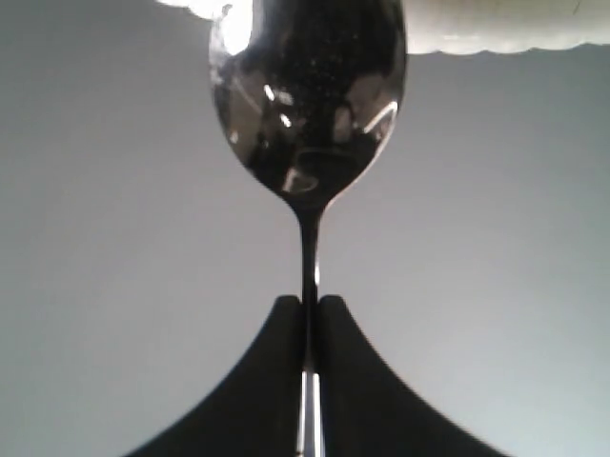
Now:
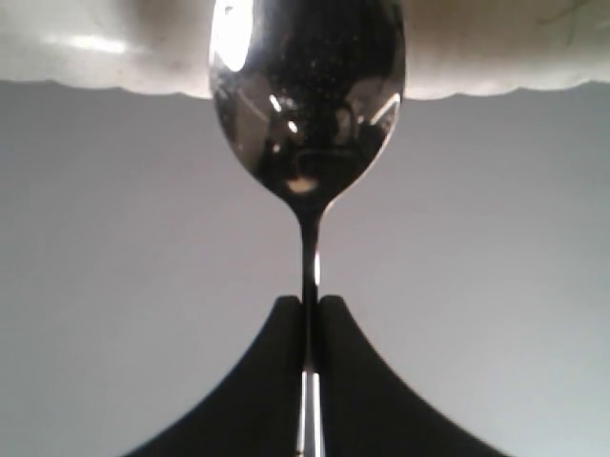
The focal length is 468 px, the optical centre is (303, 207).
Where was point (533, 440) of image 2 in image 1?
[477, 411]
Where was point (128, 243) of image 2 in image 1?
[102, 214]
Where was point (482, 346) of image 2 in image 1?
[436, 323]
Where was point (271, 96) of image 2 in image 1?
moved
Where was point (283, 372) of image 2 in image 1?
on the gripper
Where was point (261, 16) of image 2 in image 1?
moved
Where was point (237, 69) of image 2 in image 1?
moved
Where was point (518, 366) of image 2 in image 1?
[466, 342]
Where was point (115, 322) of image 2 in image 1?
[85, 292]
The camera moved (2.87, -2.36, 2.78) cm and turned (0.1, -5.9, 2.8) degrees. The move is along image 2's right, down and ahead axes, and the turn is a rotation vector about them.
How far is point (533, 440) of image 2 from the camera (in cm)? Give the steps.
In image 1: (477, 411)
Lens distortion: small
Without the rotation = (477, 411) rotated by (-0.1, 5.9, -2.8) degrees = (545, 411)
Disparity in y = 411 − 440 = -29 px
Pixels from centre = 411 − 207 = 204 px
Depth = (focal length × move down − pixels from centre × move ahead) ÷ disparity = (468 × (-2.36) − 204 × 2.78) ÷ (-29) = (-1104.48 − 567.12) ÷ (-29) = -1671.6 ÷ (-29) = 57.6 cm
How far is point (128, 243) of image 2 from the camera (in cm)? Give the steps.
In image 1: (102, 214)
Lens distortion: small
Without the rotation = (102, 214) rotated by (-0.1, 5.9, -2.8) degrees = (157, 223)
Disparity in x = 157 − 128 = 29 px
Pixels from centre = 157 − 303 = -146 px
Depth = (focal length × move right − pixels from centre × move ahead) ÷ disparity = (468 × 2.87 − (-146) × 2.78) ÷ 29 = (1343.16 − (-405.88)) ÷ 29 = 1749.04 ÷ 29 = 60.3 cm
